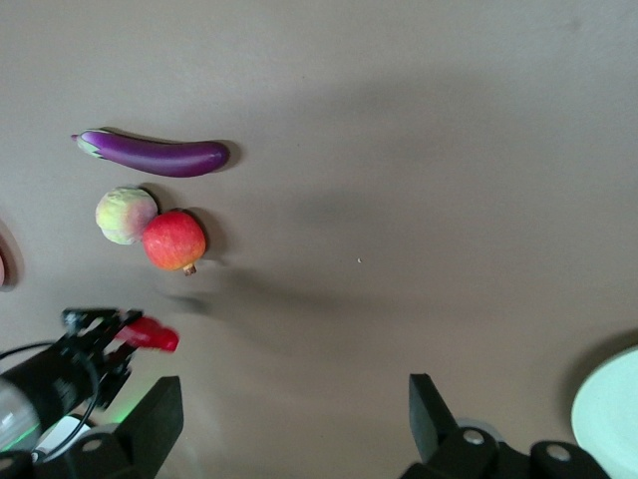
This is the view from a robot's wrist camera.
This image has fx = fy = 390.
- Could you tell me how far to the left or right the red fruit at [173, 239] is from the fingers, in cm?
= 17.2 to the left
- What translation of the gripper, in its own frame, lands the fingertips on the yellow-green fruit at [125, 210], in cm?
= 23.7 to the left; 6.1 up; 33.9 forward
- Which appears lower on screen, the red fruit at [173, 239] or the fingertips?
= the fingertips
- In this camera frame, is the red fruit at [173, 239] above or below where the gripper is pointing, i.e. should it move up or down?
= up
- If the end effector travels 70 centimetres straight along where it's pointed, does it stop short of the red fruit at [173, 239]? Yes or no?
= no
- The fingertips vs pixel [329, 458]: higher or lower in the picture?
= higher
